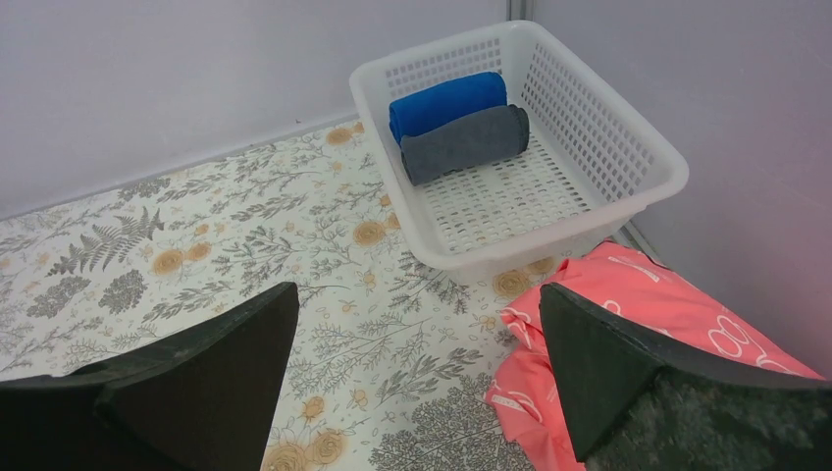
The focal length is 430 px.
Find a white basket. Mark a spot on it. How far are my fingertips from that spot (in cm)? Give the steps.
Where the fingertips would meet: at (417, 290), depth: about 14.9 cm
White basket: at (503, 213), depth: about 50.8 cm
Forward = object depth - fingertip depth = 50.8 - 14.9 = 35.9 cm
Right of the fingertips: about 10.1 cm
Down from the fingertips: about -5.0 cm
Straight-line distance = sqrt(forward^2 + right^2 + down^2) = sqrt(35.9^2 + 10.1^2 + (-5.0)^2) = 37.6 cm
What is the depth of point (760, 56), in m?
0.317
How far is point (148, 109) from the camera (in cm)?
59.5
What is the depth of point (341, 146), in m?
0.630
